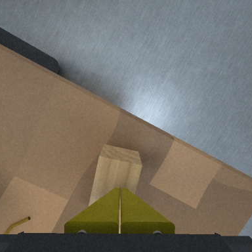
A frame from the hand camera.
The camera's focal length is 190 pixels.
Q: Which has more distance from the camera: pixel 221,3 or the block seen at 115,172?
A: pixel 221,3
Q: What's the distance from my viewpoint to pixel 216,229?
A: 19.1 centimeters
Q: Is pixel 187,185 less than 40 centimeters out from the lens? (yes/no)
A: yes
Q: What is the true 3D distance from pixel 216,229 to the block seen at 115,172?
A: 12.9 centimeters
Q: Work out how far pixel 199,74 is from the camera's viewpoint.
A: 89.4 centimeters
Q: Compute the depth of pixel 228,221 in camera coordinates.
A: 19.0 centimeters
